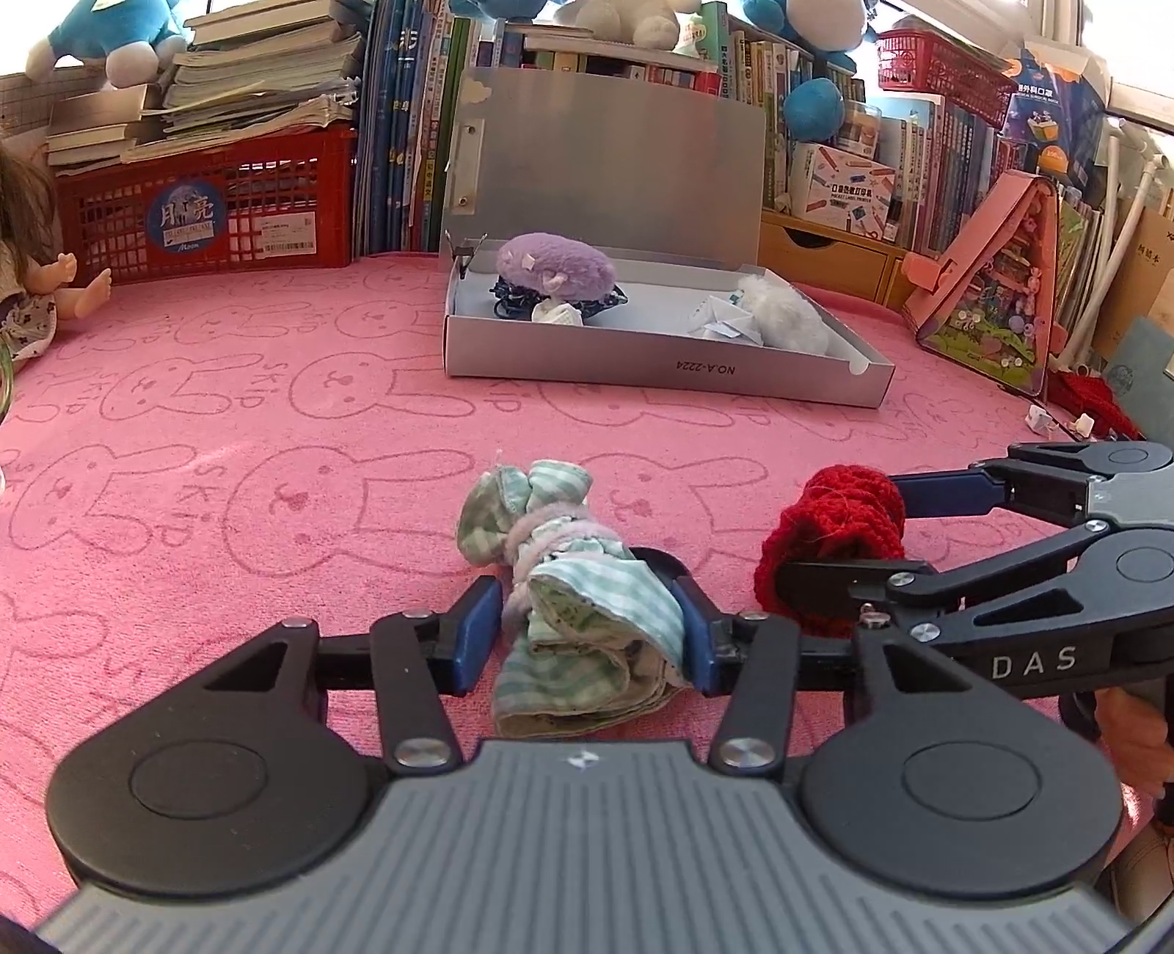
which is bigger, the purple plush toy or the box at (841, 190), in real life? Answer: The box.
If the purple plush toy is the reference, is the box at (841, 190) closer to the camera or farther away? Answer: Farther.
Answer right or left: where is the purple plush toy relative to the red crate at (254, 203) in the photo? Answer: Right.
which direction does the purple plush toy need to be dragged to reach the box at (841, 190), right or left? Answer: Right.
